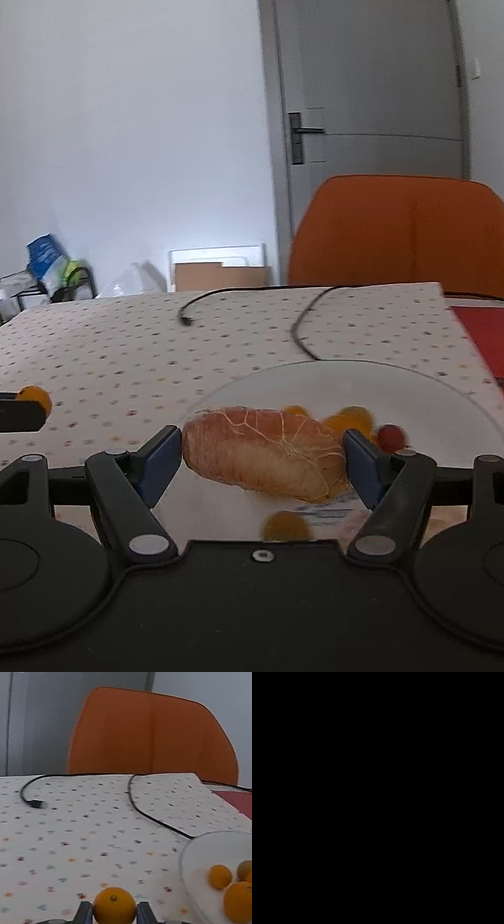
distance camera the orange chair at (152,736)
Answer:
approx. 80 cm
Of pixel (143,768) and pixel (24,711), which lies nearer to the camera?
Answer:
pixel (143,768)
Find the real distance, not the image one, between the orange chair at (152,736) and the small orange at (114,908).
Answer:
approx. 69 cm
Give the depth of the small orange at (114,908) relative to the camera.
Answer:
approx. 14 cm
